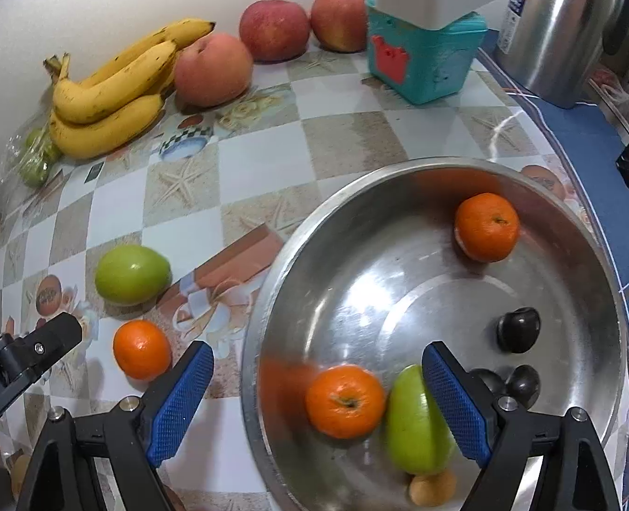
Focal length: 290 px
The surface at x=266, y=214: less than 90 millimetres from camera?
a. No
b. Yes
a.
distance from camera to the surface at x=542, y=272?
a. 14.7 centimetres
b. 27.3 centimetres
a.
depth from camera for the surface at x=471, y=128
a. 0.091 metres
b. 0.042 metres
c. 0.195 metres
c.
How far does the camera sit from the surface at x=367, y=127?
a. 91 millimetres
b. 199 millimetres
b.
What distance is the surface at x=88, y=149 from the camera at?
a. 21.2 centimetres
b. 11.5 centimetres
a.
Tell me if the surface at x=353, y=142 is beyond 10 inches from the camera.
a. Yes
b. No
b.
